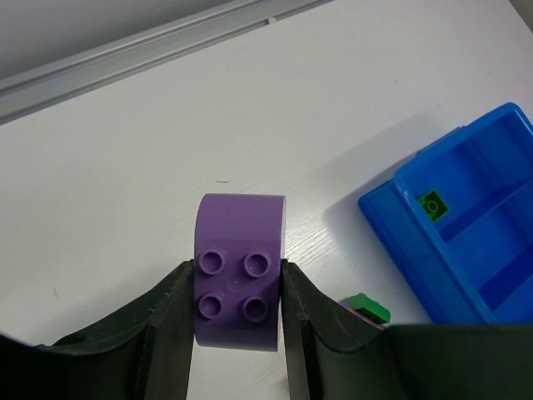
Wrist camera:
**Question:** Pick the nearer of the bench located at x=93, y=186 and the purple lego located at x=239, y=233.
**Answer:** That's the purple lego.

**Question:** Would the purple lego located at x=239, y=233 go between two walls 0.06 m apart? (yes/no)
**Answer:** yes

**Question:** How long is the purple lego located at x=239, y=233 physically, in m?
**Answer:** It's about 0.058 m long.

